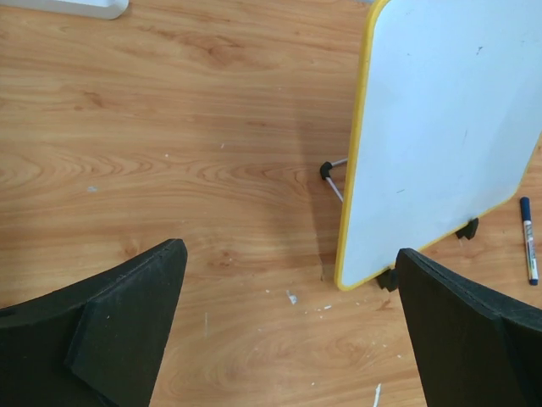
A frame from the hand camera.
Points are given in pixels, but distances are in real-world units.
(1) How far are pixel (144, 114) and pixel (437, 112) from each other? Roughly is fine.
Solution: That's roughly 31cm.
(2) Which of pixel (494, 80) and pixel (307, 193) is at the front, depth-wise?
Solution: Pretty sure it's pixel (494, 80).
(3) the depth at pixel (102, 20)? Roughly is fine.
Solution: It's roughly 45cm from the lens.
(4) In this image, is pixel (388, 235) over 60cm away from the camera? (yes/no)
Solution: No.
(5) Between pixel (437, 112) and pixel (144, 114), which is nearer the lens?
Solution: It's pixel (437, 112).
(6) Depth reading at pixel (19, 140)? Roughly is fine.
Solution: 37cm.
